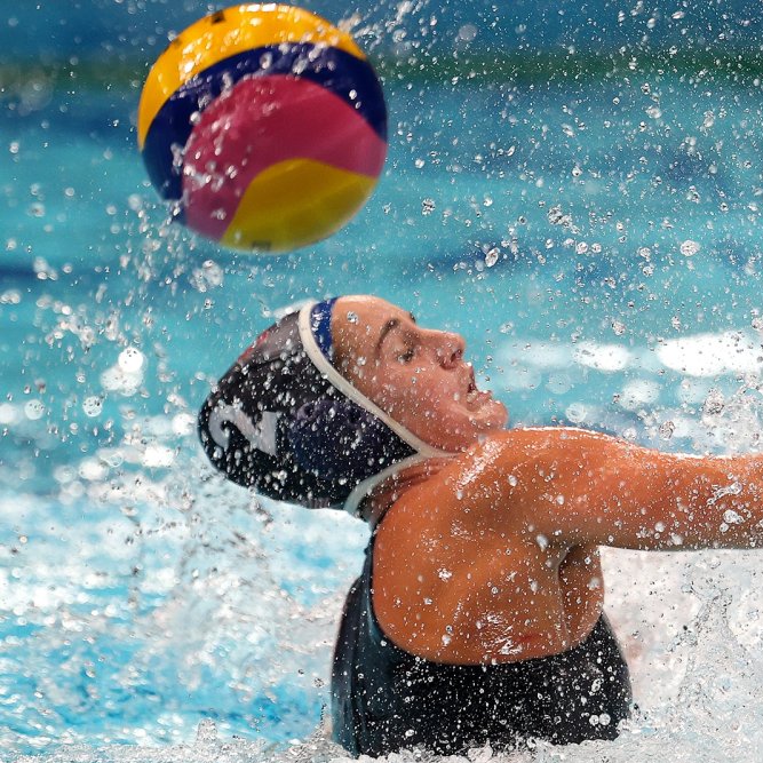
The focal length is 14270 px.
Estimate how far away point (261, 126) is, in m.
11.190
